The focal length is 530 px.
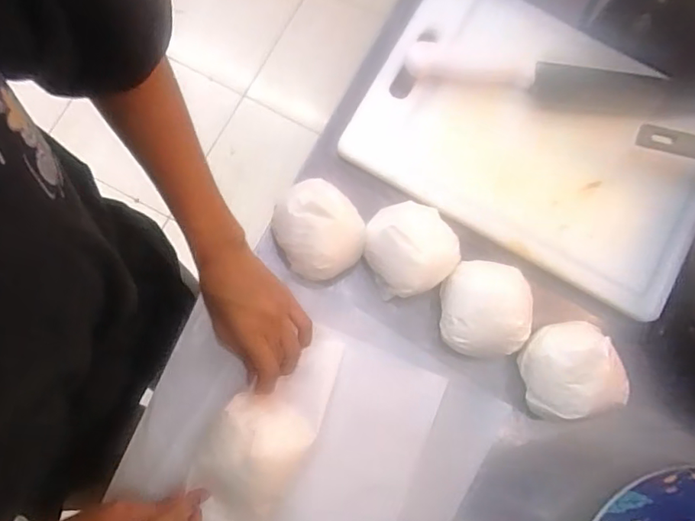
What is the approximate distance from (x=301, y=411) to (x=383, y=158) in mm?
256

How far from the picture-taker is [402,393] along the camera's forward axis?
0.498 m

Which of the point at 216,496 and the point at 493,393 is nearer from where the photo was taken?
the point at 216,496

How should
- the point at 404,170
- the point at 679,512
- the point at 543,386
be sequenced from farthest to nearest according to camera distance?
the point at 404,170, the point at 543,386, the point at 679,512

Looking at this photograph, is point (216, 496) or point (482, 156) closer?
point (216, 496)

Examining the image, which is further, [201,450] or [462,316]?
[462,316]

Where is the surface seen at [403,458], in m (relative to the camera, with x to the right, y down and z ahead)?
(0.049, 0.179, 0.481)

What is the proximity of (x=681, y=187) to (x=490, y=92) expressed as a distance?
19.9 centimetres

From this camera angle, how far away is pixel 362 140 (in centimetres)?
53.6

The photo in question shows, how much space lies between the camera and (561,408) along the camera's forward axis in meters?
0.477

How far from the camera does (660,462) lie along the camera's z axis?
519mm

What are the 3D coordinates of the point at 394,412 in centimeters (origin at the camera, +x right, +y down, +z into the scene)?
(4.2, 14.1, 49.1)

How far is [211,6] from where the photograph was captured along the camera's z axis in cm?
156.2

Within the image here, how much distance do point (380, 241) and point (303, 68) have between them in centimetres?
107.9

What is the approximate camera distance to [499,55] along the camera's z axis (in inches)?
21.96

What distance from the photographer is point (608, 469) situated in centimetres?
52.3

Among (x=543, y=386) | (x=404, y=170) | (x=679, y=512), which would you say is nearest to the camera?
(x=679, y=512)

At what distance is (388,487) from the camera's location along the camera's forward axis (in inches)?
18.54

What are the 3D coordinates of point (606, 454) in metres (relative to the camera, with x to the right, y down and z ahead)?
(0.241, 0.184, 0.527)

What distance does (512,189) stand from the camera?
0.541m

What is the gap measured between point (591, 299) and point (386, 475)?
10.21 inches

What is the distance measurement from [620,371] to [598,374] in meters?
0.025

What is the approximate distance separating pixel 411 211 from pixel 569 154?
17.4 cm
